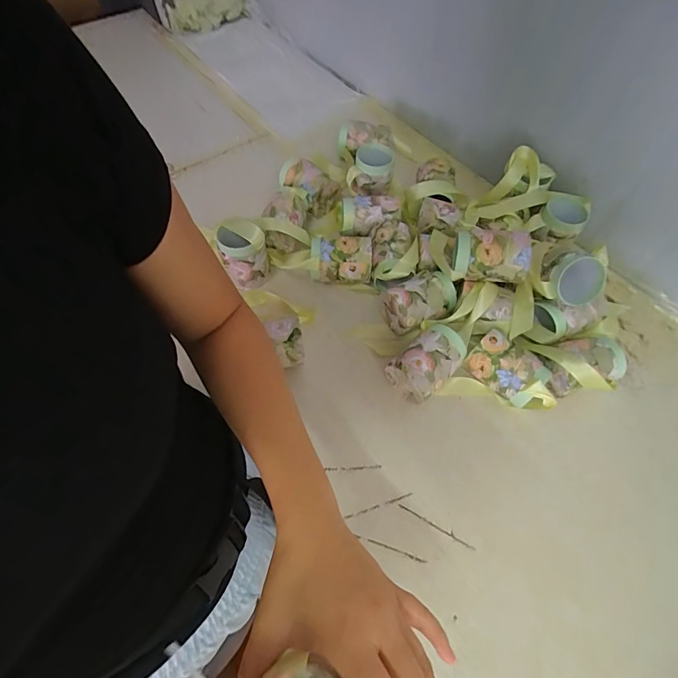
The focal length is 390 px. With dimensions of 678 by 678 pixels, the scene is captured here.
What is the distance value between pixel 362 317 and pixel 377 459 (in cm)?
22.5

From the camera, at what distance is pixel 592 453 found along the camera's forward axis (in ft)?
1.739

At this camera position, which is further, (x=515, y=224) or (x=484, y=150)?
(x=484, y=150)

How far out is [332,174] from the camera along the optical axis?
2.335 ft

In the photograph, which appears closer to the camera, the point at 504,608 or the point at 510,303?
the point at 504,608

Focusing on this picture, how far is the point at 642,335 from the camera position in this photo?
0.640m

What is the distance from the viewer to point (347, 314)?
25.17 inches

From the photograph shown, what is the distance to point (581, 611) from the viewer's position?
0.439 metres

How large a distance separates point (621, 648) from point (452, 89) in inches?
32.75

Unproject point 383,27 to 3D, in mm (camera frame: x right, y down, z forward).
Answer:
(80, -562, 706)

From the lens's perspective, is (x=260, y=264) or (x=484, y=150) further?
(x=484, y=150)

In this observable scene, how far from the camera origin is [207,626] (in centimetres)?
32.3

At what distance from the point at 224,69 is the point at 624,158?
0.937 meters

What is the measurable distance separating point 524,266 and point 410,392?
0.769 ft

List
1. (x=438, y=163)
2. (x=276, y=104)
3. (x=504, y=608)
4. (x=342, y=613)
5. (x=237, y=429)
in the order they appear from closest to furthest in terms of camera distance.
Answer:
(x=342, y=613) → (x=237, y=429) → (x=504, y=608) → (x=438, y=163) → (x=276, y=104)

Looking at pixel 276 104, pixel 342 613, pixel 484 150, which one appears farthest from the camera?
pixel 276 104

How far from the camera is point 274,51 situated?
98.6cm

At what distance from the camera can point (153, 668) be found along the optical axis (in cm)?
29.4

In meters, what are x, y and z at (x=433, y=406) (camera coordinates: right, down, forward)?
(0.134, 0.095, 0.555)

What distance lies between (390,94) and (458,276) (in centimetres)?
52.6

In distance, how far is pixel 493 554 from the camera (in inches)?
18.52

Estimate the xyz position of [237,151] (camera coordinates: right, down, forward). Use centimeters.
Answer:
(-21.5, -39.6, 82.5)

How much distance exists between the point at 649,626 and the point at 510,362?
1.064 ft
